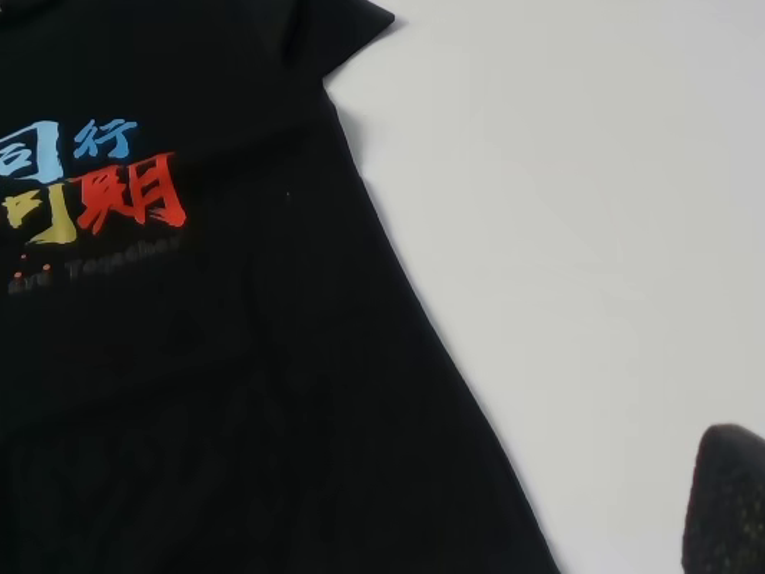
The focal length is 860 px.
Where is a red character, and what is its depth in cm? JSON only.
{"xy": [149, 175], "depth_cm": 53.1}
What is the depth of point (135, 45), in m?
0.625
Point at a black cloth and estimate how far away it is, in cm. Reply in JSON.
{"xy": [131, 269], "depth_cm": 48.3}
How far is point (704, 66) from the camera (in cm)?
55.6
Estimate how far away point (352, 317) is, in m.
0.443
